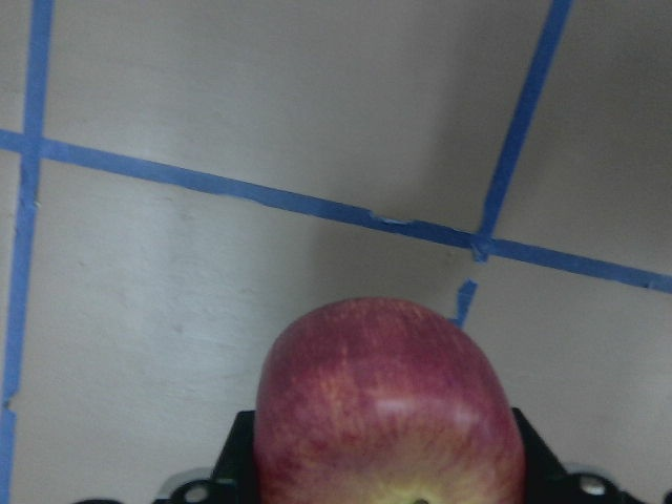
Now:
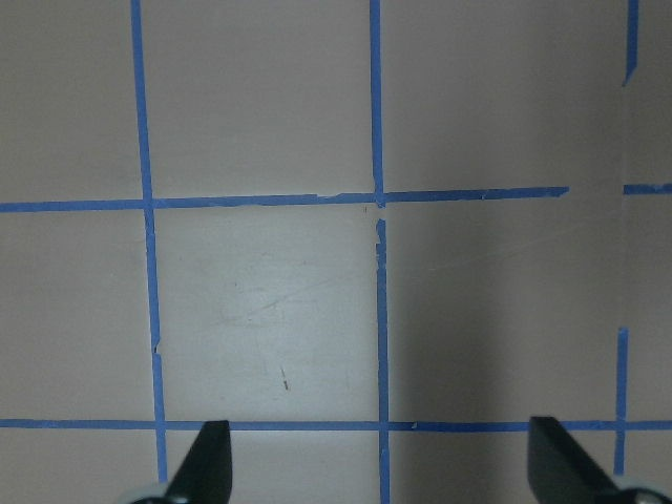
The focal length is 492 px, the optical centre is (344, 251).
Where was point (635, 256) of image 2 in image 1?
out of view
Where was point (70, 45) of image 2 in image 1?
out of view
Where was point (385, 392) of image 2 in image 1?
out of view
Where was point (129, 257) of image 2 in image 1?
out of view
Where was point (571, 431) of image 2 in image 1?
out of view
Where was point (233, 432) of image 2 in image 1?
out of view
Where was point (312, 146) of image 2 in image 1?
[366, 139]
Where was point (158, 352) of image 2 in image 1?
[13, 414]
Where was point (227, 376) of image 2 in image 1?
[130, 467]
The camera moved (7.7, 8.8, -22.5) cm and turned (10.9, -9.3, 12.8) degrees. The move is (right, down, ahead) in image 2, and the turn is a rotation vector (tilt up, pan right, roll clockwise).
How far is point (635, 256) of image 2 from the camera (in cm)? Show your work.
Match in image 1: out of view, so can't triangulate
Depth by eye: about 48.2 cm
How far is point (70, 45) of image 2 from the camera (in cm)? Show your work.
Match in image 1: out of view, so can't triangulate
Depth by eye: about 48.3 cm
